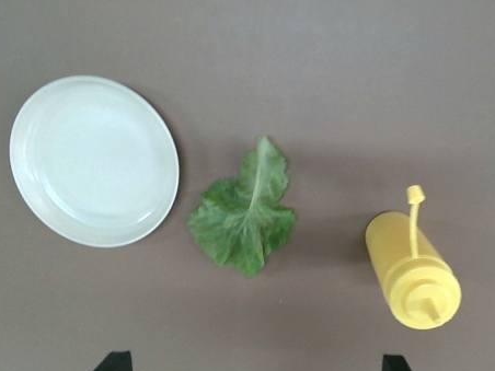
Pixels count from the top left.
For the longest reach from an image edge to the cream plate seen at [94, 159], should the arm enter from the left or right edge?
Answer: right
If the image is turned a quarter turn clockwise, does the yellow bottle seen at [412, 269] end up higher or lower than the green lettuce leaf?
Answer: lower
If someone looked at this image through the back of the sheet, on which side of the yellow bottle seen at [412, 269] would they see the green lettuce leaf, right or left?
Answer: right
